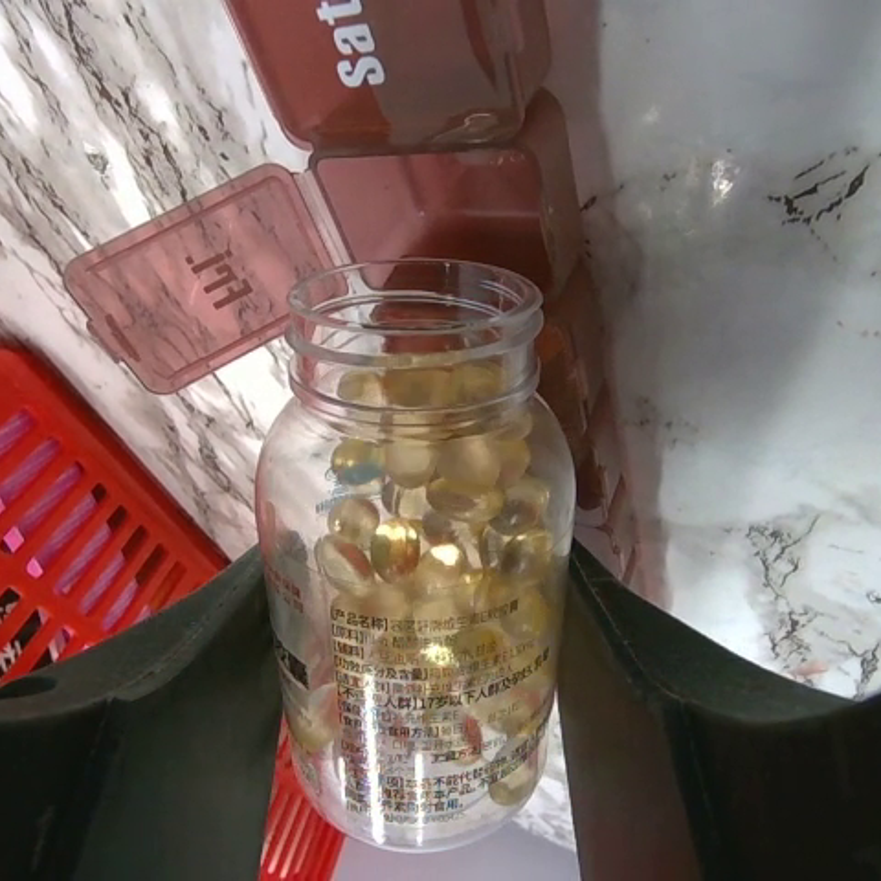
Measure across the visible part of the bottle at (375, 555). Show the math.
True size ~ 4.6 cm
Endpoints: (265, 555), (568, 555)
Size in the image = 568 - 265 = 303 px
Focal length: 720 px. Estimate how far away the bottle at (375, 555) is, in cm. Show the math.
Distance from the camera = focal length * true size / size in the image = 720 * 4.6 / 303 = 10.9 cm
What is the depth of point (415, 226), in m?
0.112
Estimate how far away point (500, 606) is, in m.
0.104
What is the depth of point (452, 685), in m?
0.106
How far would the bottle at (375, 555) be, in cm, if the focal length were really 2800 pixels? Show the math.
Distance from the camera = focal length * true size / size in the image = 2800 * 4.6 / 303 = 42.5 cm
